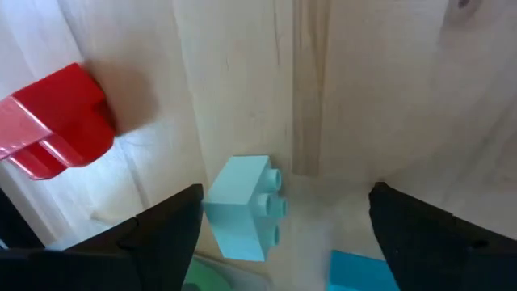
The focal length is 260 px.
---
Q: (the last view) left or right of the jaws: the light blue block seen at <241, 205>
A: left
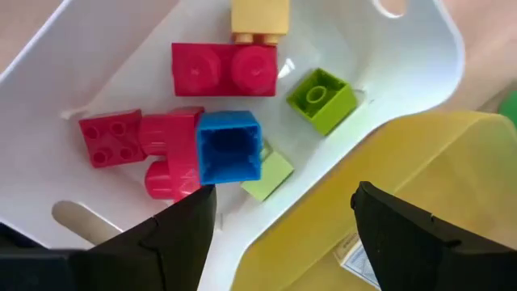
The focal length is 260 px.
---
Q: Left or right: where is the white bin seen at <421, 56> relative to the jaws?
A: right
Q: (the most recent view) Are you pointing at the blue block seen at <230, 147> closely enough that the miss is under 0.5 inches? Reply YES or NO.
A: NO
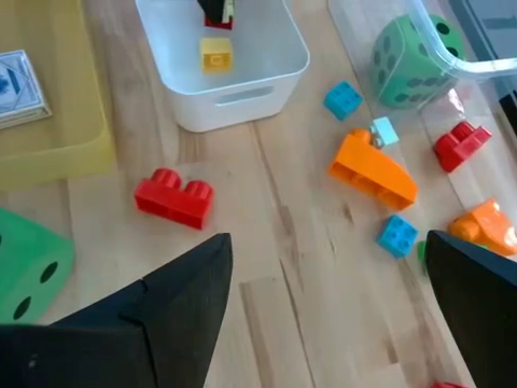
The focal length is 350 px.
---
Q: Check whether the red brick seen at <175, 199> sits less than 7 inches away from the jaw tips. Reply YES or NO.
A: NO
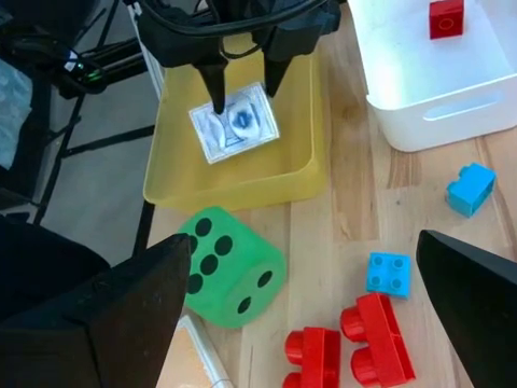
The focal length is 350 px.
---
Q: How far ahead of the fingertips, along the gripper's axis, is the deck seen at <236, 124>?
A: 11.9 inches
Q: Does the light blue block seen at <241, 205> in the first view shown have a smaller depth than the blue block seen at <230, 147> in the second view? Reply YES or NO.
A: YES
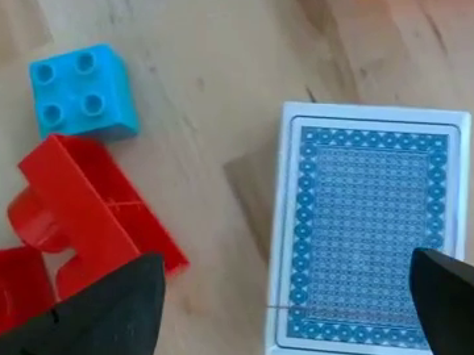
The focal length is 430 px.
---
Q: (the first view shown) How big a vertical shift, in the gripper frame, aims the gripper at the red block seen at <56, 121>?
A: up: 1.2 inches
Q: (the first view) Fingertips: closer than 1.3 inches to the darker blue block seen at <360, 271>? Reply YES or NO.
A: NO
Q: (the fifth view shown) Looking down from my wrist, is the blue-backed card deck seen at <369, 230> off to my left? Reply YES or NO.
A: NO
